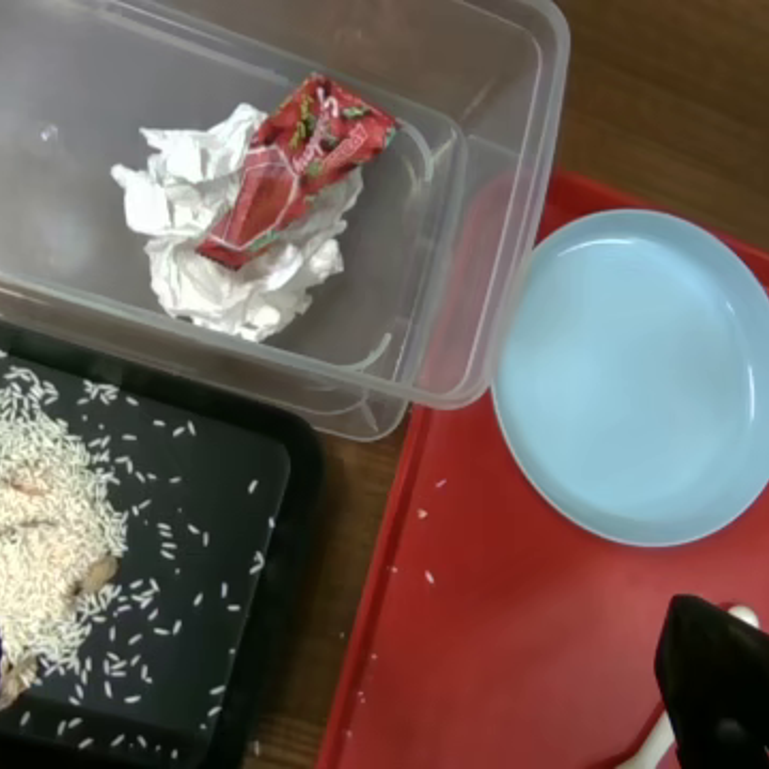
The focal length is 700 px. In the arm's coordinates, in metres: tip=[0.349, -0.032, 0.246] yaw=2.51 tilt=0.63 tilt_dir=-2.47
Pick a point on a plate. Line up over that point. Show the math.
Plate: at (641, 385)
Going straight down, the gripper lands at: (227, 529)
Error right in the picture ≈ 0.231 m
Error up in the picture ≈ 0.080 m
Picture right, in the arm's axes = (cos(yaw), sin(yaw)) = (cos(2.51), sin(2.51)) = (-0.807, 0.590)
Picture up, in the arm's axes = (-sin(yaw), cos(yaw)) = (-0.590, -0.807)
Move = error right × picture right + error up × picture up = 0.231 × (-0.807, 0.590) + 0.080 × (-0.590, -0.807) = (-0.234, 0.072) m
Target = tip + move = (0.349, -0.032) + (-0.234, 0.072) = (0.115, 0.040) m
Length of the move = √((-0.234)² + 0.072²) = 0.245 m
Lined up before the move (within 0.02 m)? 0.245 ≥ 0.02, so no
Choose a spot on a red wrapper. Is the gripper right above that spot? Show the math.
Red wrapper: at (323, 135)
Going straight down, the gripper lands at: (227, 529)
Error right in the picture ≈ 0.041 m
Error up in the picture ≈ 0.197 m
Picture right, in the arm's axes = (cos(yaw), sin(yaw)) = (cos(2.51), sin(2.51)) = (-0.807, 0.590)
Picture up, in the arm's axes = (-sin(yaw), cos(yaw)) = (-0.590, -0.807)
Move = error right × picture right + error up × picture up = 0.041 × (-0.807, 0.590) + 0.197 × (-0.590, -0.807) = (-0.149, -0.135) m
Target = tip + move = (0.349, -0.032) + (-0.149, -0.135) = (0.200, -0.167) m
Length of the move = √((-0.149)² + (-0.135)²) = 0.201 m
Lined up (within 0.02 m)? 0.201 ≥ 0.02, so no
